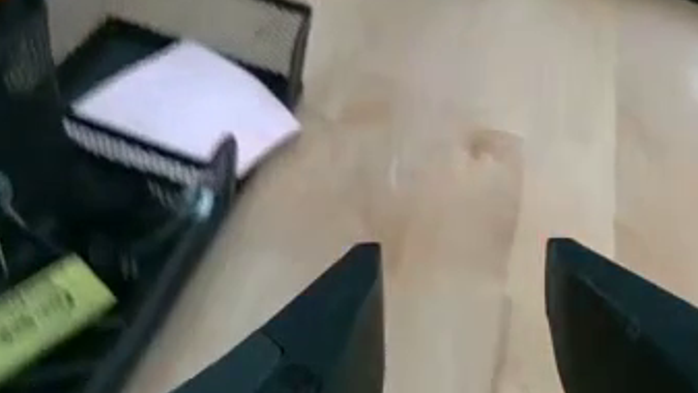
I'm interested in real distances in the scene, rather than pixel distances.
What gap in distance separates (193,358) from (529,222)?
0.153m

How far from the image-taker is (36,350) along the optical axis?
8.37 inches

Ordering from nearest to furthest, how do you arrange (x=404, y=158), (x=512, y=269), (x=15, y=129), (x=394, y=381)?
(x=15, y=129)
(x=394, y=381)
(x=512, y=269)
(x=404, y=158)

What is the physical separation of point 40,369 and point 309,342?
0.567 ft

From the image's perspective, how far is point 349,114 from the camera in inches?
12.75

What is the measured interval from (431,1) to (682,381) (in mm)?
360

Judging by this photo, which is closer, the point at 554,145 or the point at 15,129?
the point at 15,129

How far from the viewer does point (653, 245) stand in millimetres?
302

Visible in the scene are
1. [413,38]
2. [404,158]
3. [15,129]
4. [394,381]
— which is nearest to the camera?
[15,129]

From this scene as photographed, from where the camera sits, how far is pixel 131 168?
25.1cm

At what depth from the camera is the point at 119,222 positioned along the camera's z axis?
0.243 m

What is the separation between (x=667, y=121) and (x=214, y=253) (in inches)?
10.10

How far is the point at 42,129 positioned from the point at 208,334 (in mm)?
89

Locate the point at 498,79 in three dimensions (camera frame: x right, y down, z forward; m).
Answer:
(0.082, -0.064, 0.360)

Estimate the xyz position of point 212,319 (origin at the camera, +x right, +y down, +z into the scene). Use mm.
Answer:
(-48, 44, 248)

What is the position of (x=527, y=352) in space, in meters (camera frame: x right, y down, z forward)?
(0.069, 0.060, 0.258)

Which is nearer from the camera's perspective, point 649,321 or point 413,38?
point 649,321

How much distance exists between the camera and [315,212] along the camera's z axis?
0.285 m

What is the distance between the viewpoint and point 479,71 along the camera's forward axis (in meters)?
0.361

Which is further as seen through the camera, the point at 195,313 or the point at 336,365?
the point at 195,313

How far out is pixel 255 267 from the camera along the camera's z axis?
264mm

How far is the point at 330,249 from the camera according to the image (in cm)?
27.4

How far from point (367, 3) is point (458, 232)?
0.163 m
